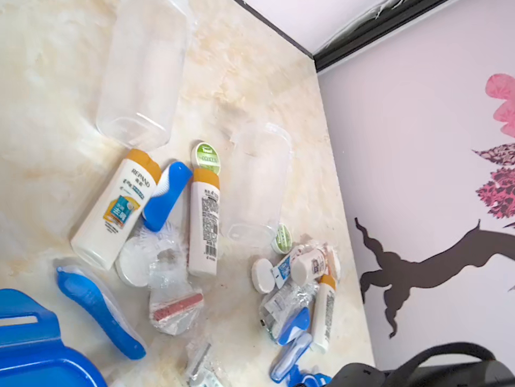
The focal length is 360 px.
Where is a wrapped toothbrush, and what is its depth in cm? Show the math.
Position in the image: (100, 309)
Opposite edges: (60, 265), (145, 352)
Apparent span = √((145 − 60)² + (352 − 265)²) = 122 px
Actual span ≈ 10.6 cm
Distance = focal length × actual span ÷ apparent span = 360 × 10.6 ÷ 122 = 31.3 cm
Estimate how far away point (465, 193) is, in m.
0.711
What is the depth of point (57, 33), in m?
0.350
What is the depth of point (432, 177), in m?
0.749
